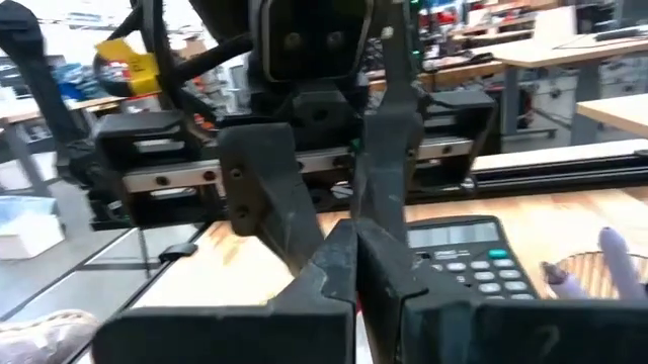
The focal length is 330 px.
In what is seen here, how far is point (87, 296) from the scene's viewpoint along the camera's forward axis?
1.790 m

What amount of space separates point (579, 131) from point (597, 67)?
1.053 feet

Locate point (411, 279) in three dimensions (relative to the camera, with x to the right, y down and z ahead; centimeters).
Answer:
(1.8, 1.9, 6.6)

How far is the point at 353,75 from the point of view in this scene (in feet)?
0.508

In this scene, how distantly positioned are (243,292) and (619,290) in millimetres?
336

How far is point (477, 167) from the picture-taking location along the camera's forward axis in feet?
1.846

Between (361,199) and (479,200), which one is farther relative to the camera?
(479,200)

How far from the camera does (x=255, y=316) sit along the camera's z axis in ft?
0.115

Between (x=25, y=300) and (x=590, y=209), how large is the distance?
2.584 m

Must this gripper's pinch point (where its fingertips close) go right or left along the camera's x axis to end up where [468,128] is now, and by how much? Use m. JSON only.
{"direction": "right", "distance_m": 0.066}

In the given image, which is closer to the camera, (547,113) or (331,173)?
(331,173)

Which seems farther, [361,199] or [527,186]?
[527,186]

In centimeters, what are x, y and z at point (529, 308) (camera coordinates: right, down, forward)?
(2.2, 1.3, 3.5)

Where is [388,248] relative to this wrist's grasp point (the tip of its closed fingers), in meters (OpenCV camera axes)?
(0.005, -0.002, -0.028)

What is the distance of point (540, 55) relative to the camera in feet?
5.215

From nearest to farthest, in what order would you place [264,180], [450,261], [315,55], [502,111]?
[264,180], [315,55], [450,261], [502,111]

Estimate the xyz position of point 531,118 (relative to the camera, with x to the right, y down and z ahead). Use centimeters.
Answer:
(190.7, -58.6, 300.7)

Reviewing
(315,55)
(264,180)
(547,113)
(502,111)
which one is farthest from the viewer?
(547,113)

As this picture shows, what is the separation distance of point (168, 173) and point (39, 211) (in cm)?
320.6

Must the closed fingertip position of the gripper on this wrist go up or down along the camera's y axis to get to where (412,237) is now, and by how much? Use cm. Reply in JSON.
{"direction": "down", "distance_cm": 4.1}

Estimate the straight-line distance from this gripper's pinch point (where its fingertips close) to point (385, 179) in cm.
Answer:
2.9

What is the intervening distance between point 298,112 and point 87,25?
16.037 feet

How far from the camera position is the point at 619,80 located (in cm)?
282.3

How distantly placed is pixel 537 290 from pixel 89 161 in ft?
2.314

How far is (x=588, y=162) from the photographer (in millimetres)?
494

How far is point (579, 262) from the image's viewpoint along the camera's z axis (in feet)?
0.645

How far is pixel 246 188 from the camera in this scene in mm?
131
